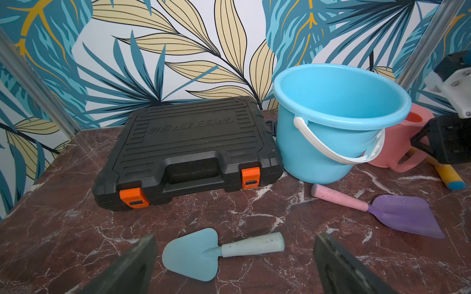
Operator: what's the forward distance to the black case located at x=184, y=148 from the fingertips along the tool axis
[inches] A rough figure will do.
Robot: 10
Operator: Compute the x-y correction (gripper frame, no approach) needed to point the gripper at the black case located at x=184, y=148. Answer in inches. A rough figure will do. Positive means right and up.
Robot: (-4, -3)
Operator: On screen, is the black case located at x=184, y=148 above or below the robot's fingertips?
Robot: above
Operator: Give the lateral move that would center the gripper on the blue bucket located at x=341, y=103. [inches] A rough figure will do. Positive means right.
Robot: 10
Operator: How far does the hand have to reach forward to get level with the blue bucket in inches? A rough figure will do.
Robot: 13
